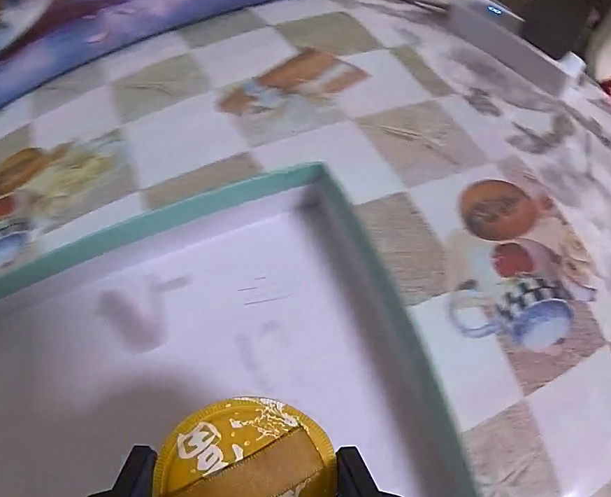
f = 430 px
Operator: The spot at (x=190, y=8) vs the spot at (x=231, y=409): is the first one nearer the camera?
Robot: No.
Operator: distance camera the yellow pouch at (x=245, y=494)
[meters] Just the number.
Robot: 0.091
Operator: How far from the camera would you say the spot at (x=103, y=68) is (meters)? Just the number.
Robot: 0.303
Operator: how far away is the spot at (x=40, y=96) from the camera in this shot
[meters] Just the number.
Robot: 0.295
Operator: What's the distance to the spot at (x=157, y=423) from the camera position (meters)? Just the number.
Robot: 0.165
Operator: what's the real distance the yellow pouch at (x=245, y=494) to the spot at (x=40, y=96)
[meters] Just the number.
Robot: 0.346
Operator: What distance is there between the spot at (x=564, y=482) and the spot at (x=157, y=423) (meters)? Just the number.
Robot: 0.193
